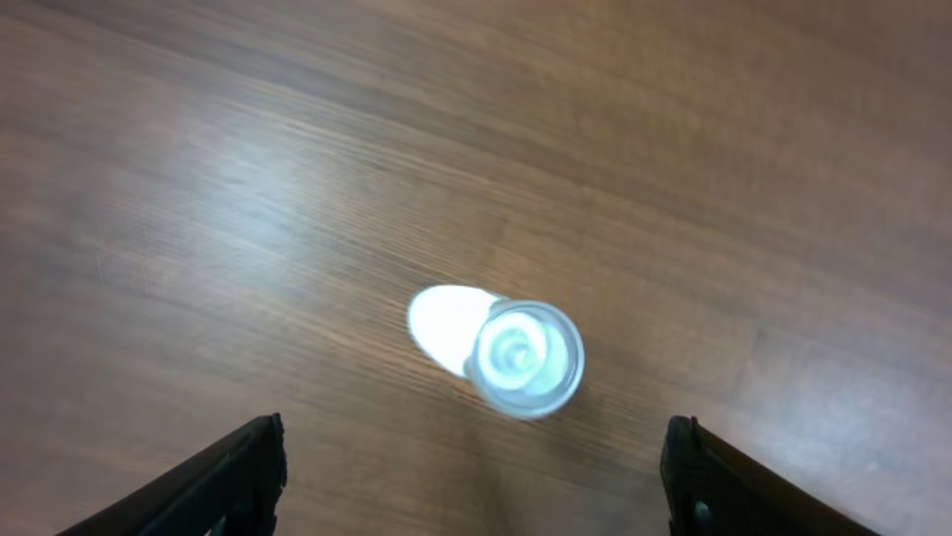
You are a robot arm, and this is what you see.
Are the gripper fingertips closer than 10 cm to the bottle at (503, 341)?
=> yes
